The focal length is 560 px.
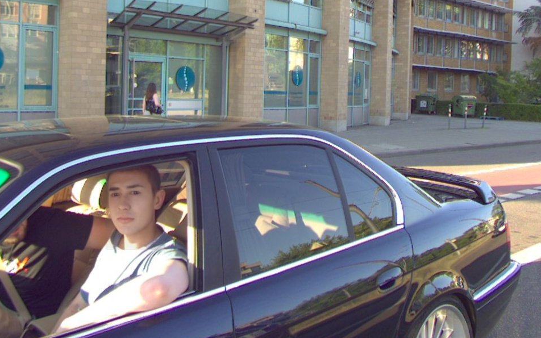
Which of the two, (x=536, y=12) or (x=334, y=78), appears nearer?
(x=334, y=78)

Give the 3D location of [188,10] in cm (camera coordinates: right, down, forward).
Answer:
(-231, -429, 1543)

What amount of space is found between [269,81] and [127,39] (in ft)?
20.2

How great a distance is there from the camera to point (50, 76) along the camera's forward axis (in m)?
12.8

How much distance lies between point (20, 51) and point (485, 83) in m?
53.0

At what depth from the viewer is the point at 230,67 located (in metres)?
16.7

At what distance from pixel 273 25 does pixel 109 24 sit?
6577mm

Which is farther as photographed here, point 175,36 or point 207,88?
point 207,88

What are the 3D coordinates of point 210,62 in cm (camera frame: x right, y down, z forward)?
(-177, -303, 1641)

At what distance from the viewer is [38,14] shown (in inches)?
574

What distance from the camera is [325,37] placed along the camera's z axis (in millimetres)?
20862

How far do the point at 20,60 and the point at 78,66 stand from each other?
1.31 metres

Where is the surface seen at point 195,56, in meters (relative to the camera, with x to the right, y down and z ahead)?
(-2.16, -3.08, 15.76)

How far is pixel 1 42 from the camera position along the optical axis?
39.1 feet

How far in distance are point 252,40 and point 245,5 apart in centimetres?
100

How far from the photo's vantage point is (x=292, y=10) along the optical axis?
1911 centimetres

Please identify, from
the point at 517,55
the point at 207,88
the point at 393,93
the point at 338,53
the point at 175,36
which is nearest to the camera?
the point at 175,36

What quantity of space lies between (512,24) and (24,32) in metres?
60.2

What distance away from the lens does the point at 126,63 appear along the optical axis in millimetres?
13452

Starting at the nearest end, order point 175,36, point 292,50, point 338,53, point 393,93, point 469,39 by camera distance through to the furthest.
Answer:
point 175,36, point 292,50, point 338,53, point 393,93, point 469,39

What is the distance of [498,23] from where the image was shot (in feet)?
191

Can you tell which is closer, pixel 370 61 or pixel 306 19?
pixel 306 19

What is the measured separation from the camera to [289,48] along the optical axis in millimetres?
22137
